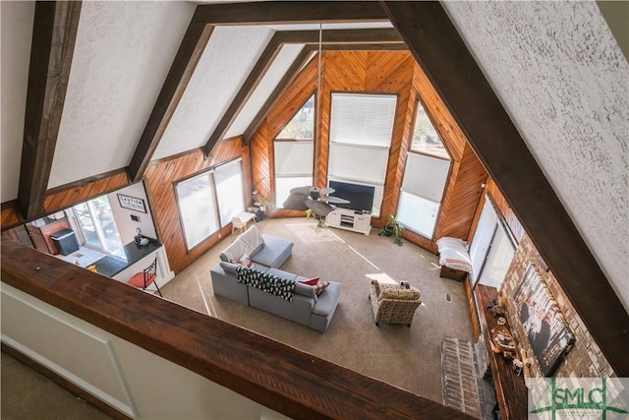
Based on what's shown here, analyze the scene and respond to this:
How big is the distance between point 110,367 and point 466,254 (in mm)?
5940

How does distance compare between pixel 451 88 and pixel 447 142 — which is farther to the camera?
pixel 447 142

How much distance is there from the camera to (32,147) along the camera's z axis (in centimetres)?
287

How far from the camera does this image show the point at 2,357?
1.39 meters

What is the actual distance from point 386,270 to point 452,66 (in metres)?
4.88

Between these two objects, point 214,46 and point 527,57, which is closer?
point 527,57

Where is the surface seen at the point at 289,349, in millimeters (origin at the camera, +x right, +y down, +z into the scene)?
(-66, 366, 745)

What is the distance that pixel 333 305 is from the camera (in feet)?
14.9

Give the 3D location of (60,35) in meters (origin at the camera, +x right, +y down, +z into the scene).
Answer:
(-1.94, -1.33, 2.17)

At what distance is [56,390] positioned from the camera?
4.18 ft

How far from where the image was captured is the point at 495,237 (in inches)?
178

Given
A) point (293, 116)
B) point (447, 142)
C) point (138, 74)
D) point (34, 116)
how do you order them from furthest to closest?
point (293, 116) → point (447, 142) → point (138, 74) → point (34, 116)

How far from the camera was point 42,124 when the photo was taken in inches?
105

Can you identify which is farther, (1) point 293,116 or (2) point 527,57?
(1) point 293,116

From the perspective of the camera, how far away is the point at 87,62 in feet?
8.64

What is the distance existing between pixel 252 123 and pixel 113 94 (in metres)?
3.95

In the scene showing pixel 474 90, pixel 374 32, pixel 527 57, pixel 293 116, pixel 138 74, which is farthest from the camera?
pixel 293 116

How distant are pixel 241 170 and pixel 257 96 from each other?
83.1 inches

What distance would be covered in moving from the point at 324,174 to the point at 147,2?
532cm

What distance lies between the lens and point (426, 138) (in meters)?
6.08

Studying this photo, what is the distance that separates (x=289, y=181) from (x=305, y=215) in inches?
43.4

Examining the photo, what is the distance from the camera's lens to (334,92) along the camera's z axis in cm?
648

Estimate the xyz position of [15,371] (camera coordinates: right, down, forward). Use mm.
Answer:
(-1416, 763, 1343)
